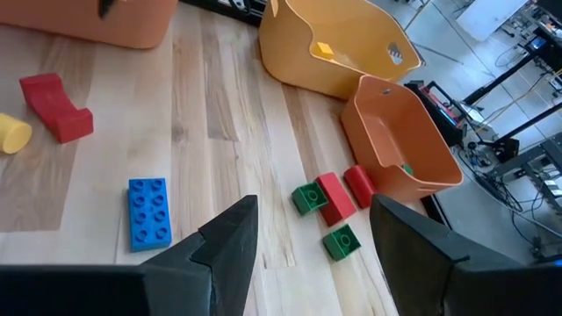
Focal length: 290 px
Check the photo: how much farther is the spot at pixel (360, 151) than the spot at pixel (428, 292)? No need to be exact. Say it as you would aloud.
Three hundred seventy-six millimetres
How far back from the lens is the spot at pixel (220, 249)? No need to be exact. Say it as you would aloud.
Sixty-nine millimetres
Depth check: which is nearer the camera, the spot at pixel (153, 30) or the spot at pixel (223, 73)?
The spot at pixel (153, 30)
What's the z-distance of the spot at pixel (442, 236) from the camera? No need to be exact. Say it as you would aloud.
Seventy millimetres
what is distance of the spot at pixel (522, 66) to the camera
No need to be exact. Say it as you would aloud.
Two thousand seven hundred eight millimetres
What's the 3D distance the spot at pixel (153, 30) to the spot at pixel (522, 66)? No need to be exact. Say it as you would aloud.
Three thousand four hundred seventy-one millimetres
